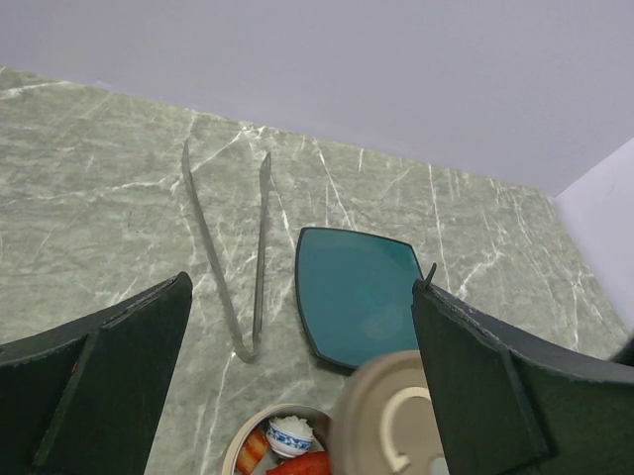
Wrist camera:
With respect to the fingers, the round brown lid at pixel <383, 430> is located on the right.
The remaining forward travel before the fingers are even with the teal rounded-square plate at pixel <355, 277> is 0.191 meters.
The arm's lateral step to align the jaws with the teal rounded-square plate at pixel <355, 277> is 0.053 meters to the right.
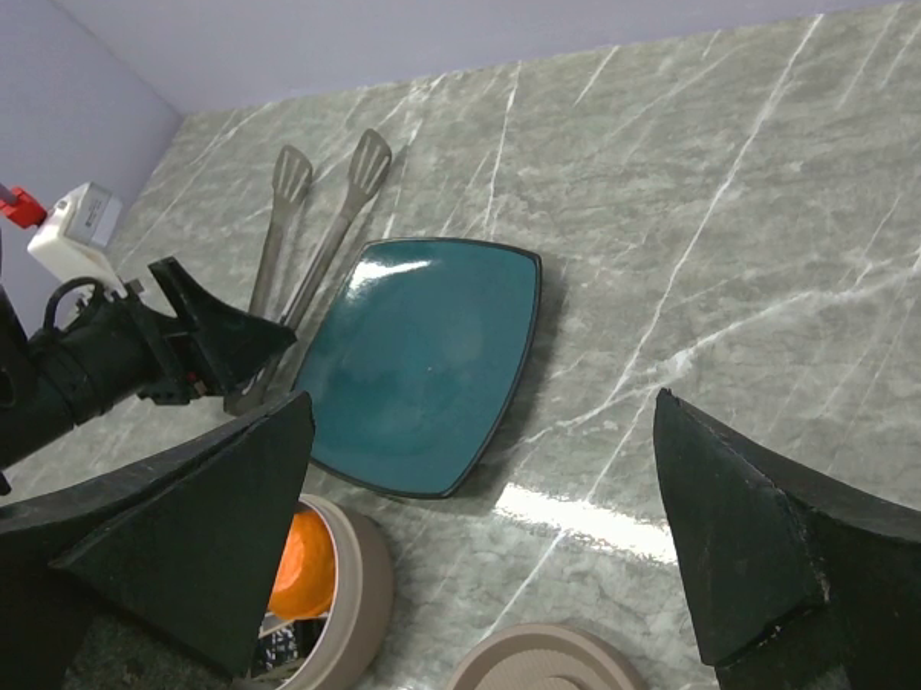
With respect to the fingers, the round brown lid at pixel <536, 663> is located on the right.
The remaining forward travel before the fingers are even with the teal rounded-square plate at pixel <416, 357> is 0.176 meters.
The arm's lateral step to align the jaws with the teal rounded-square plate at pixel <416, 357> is 0.056 meters to the left.
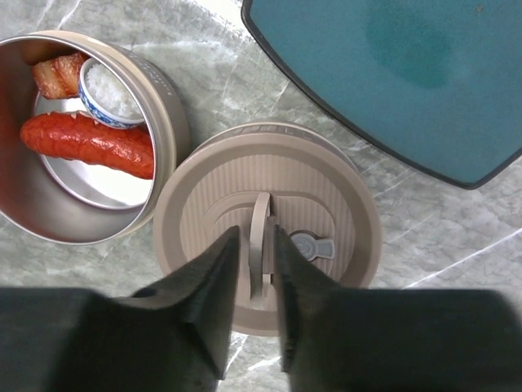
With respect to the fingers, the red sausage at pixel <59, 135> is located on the left.
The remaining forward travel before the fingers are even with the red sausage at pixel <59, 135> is 0.061 meters.
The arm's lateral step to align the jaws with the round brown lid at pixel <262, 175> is 0.003 meters to the right.
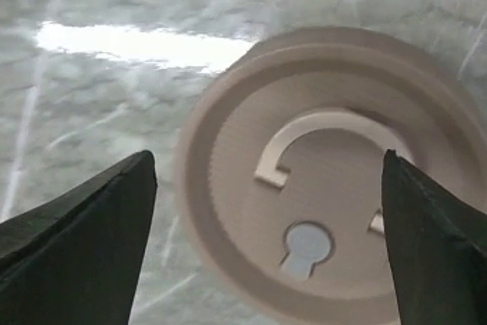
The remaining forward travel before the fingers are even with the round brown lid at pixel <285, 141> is 0.026 meters.
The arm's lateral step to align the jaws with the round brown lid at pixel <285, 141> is 0.005 meters to the right.
